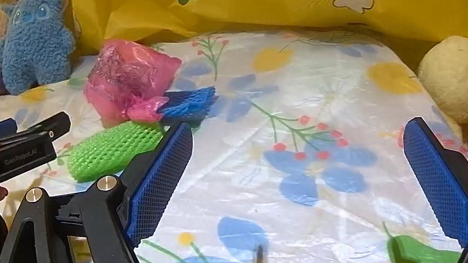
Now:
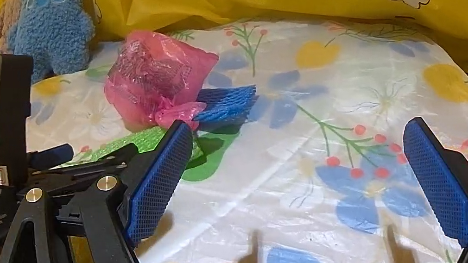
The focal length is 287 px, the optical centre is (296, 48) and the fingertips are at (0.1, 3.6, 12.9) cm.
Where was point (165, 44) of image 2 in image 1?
[136, 50]
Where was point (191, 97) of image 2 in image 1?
[157, 93]
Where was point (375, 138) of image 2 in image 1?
[318, 126]
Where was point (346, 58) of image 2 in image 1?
[297, 61]
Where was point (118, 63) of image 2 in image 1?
[96, 65]
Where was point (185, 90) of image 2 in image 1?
[151, 88]
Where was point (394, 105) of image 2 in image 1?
[337, 99]
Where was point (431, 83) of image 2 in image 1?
[375, 79]
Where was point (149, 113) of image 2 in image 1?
[122, 109]
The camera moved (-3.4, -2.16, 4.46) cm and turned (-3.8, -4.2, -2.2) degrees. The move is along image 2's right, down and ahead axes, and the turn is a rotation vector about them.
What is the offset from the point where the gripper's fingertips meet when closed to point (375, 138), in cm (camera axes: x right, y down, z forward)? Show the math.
Same point in image 1: (318, 126)
Lens distortion: too large to triangulate
Estimated depth ≈ 26.8 cm
Right of the camera ≈ 7.9 cm
Down from the camera ≈ 8.9 cm
Offset = (right, down, depth) - fingertips = (7.9, 8.9, 26.8) - (0.1, 3.6, 12.9) = (7.8, 5.3, 13.9) cm
Between the fingers? no
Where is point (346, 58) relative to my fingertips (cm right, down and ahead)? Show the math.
Same point in image 1: (297, 61)
Lens distortion: small
Corrected for the turn = (297, 61) rotated by (3.8, 4.2, 2.2) degrees = (318, 42)
Disparity in x = 318 - 346 = -28 px
Pixels from centre = 318 - 296 = 22 px
Depth = (focal length * move right - pixels from centre * move ahead) / disparity = (287 * (-3.4) - 22 * 4.46) / (-28) = (-975.8 - 98.12) / (-28) = -1073.92 / (-28) = 38.4 cm
Right of the camera ≈ 6.8 cm
Down from the camera ≈ 1.2 cm
Offset = (right, down, depth) - fingertips = (6.8, 1.2, 38.4) - (0.1, 3.6, 12.9) = (6.7, -2.4, 25.5) cm
Between the fingers? no
